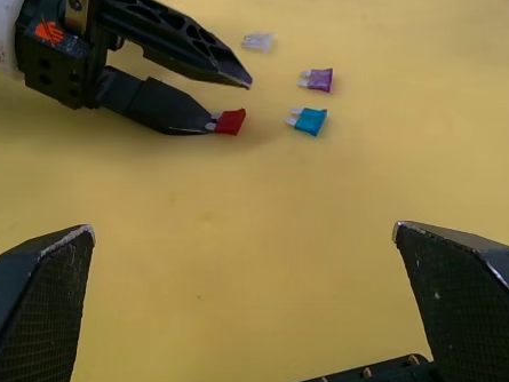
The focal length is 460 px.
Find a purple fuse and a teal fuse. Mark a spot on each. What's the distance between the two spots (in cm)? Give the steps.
Purple fuse: pixel (317, 79), depth ≈ 25.9 cm
Teal fuse: pixel (310, 120), depth ≈ 23.5 cm
Difference across the image ≈ 3.0 cm
Depth difference = 25.9 - 23.5 = 2.4 cm
Distance = sqrt(difference across the image^2 + depth difference^2) = sqrt(3.0^2 + 2.4^2) = 3.8 cm
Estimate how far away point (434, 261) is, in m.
0.089
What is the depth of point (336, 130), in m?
0.233
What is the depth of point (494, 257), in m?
0.073
